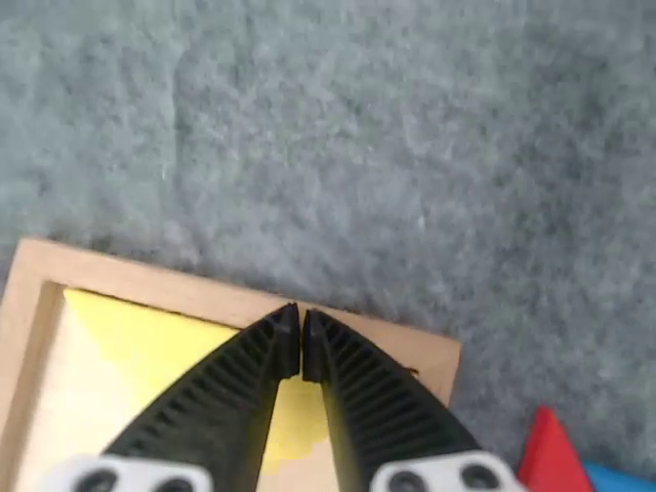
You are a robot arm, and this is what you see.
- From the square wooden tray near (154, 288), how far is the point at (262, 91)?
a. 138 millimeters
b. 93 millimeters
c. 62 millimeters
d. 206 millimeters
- c
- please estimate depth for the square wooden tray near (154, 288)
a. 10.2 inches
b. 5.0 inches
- b
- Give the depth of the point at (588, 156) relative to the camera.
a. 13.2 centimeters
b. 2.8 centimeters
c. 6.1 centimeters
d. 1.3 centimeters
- a
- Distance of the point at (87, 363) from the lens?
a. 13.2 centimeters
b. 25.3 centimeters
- a
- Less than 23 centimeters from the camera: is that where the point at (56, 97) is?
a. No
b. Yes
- b
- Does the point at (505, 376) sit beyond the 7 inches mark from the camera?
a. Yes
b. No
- b
